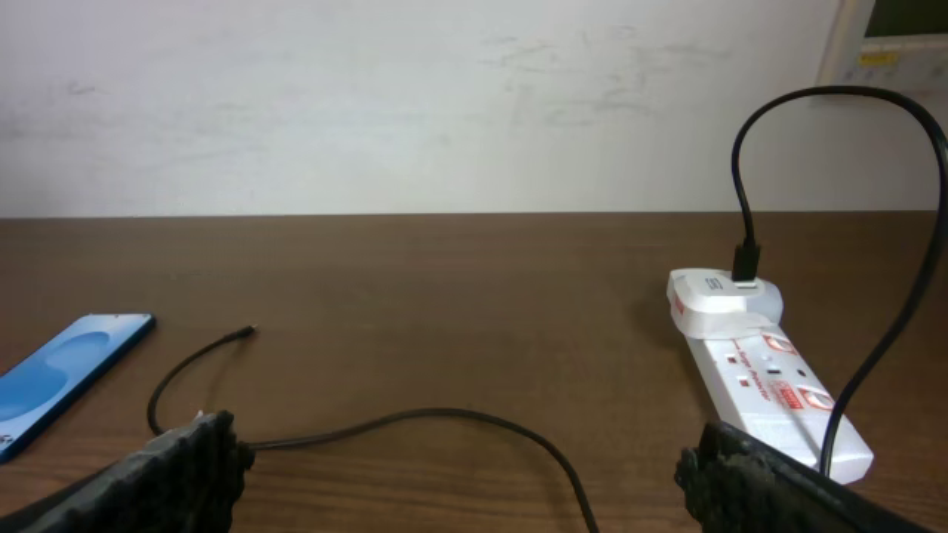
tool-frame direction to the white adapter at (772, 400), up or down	down
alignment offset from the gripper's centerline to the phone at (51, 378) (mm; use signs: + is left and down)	[326, 162]
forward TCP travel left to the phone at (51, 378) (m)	0.225
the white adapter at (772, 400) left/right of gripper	right
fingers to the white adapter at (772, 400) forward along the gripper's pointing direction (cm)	16.0
